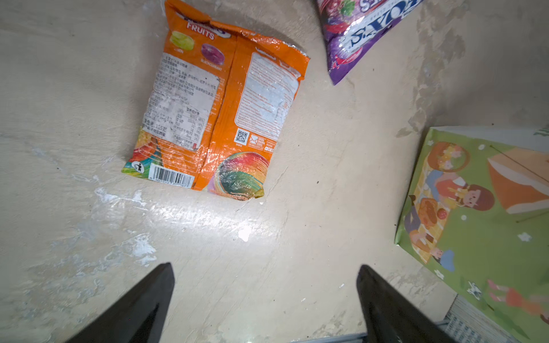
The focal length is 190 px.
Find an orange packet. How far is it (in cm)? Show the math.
Location: (229, 75)
Opposite edges: (154, 87), (284, 120)
Size in pixels = √((284 − 154)² + (120 − 87)²) = 134 px
Real size ≈ 11.4 cm
Depth = focal length × real size ÷ size in pixels = 190 × 11.4 ÷ 134 = 16.2 cm
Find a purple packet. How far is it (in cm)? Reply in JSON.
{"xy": [357, 22], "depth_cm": 18.6}
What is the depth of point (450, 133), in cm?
27.3
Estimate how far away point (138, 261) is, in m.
0.199
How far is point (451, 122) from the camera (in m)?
0.339
